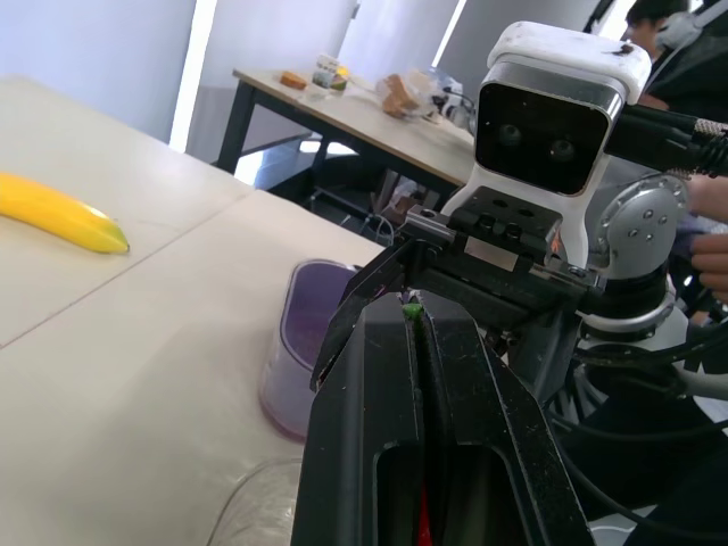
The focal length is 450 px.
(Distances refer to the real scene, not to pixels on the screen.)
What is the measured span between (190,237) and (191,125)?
880 mm

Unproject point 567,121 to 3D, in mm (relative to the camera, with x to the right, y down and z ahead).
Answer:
(60, -45, 133)

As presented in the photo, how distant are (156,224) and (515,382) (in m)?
0.474

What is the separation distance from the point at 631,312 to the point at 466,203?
18.7 cm

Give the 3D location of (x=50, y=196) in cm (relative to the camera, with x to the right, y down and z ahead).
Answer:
(-27.7, -6.7, 39.0)

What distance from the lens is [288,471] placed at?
293 millimetres

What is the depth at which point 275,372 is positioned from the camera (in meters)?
0.295

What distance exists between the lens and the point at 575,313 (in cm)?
15.0

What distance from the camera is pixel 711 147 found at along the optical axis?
125mm

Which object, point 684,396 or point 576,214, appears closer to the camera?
point 576,214

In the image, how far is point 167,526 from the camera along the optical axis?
236mm

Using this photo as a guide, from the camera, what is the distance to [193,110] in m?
1.206

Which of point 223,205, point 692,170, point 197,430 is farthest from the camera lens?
point 223,205

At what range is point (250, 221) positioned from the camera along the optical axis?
55.9 cm

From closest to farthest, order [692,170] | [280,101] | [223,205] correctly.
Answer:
[692,170] → [223,205] → [280,101]

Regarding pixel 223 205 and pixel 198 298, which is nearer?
pixel 198 298

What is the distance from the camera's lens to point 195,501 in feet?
0.826

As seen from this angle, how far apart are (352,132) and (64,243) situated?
2.920ft

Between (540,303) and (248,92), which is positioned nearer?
(540,303)

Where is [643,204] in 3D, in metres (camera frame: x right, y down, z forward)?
(0.145, -0.035, 0.230)

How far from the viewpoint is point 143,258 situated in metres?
0.415

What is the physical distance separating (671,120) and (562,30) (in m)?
0.042

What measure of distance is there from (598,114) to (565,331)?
68 millimetres
